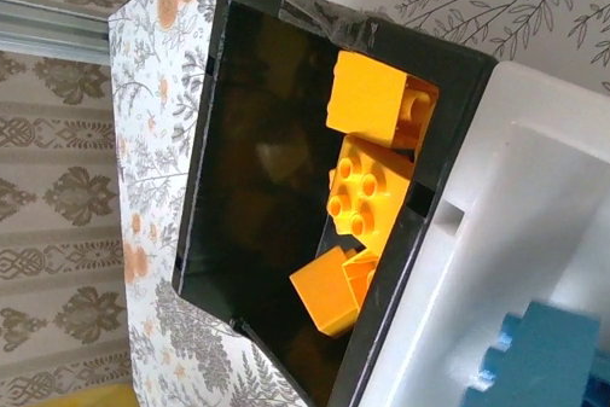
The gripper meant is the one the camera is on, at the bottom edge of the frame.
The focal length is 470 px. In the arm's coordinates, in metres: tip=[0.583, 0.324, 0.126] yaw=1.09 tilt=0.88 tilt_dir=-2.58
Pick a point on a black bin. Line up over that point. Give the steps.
Black bin: at (204, 176)
Where the gripper would land: (582, 315)
Error right in the picture ≈ -0.130 m
Error up in the picture ≈ 0.053 m
Picture right, in the arm's axes = (cos(yaw), sin(yaw)) = (cos(1.09), sin(1.09)) = (0.462, 0.887)
Picture up, in the arm's axes = (-sin(yaw), cos(yaw)) = (-0.887, 0.462)
Move = error right * picture right + error up * picture up = -0.130 * (0.462, 0.887) + 0.053 * (-0.887, 0.462) = (-0.107, -0.091) m
Goal = tip + move = (0.583, 0.324) + (-0.107, -0.091) = (0.476, 0.233) m
Distance to move = sqrt((-0.107)^2 + (-0.091)^2) = 0.140 m
Lined up before moving (within 0.02 m)? 0.140 >= 0.02, so no
